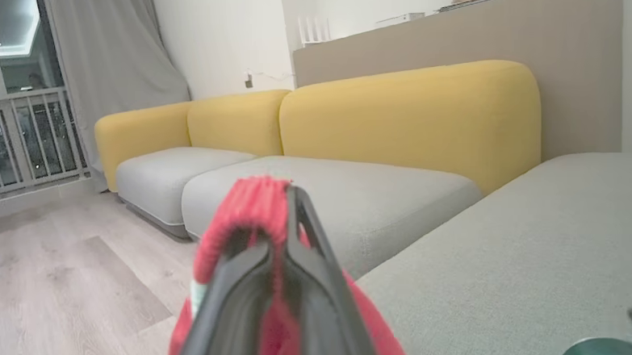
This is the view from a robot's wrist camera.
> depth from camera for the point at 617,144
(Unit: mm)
1342 millimetres
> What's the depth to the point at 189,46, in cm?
352.6 centimetres
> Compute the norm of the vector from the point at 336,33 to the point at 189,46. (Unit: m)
1.705 metres
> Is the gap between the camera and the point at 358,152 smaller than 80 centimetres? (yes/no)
no
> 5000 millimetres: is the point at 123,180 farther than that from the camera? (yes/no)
no
